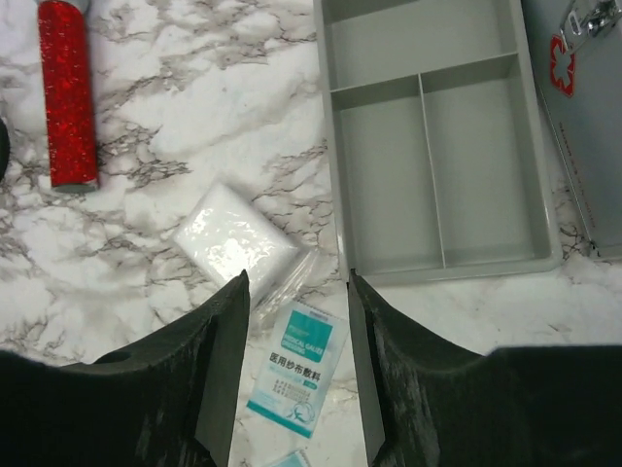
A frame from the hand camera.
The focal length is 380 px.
fingers to the teal packet how far
In cm, please. Format: JSON
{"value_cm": 18.1}

